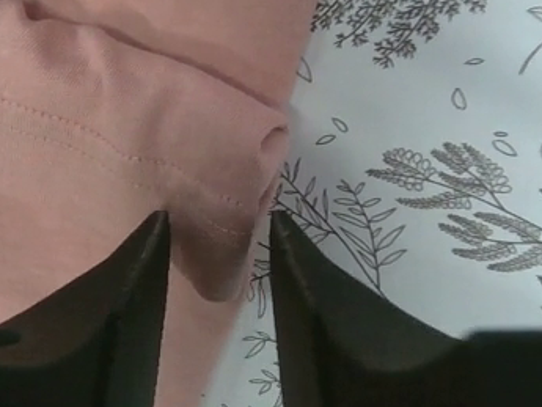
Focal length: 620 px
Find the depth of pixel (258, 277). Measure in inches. 7.0 in
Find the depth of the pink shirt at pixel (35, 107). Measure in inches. 5.8 in
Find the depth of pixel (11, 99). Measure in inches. 5.8 in
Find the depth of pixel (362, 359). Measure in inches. 2.6 in
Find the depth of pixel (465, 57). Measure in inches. 6.0 in
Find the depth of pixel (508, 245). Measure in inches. 6.3 in
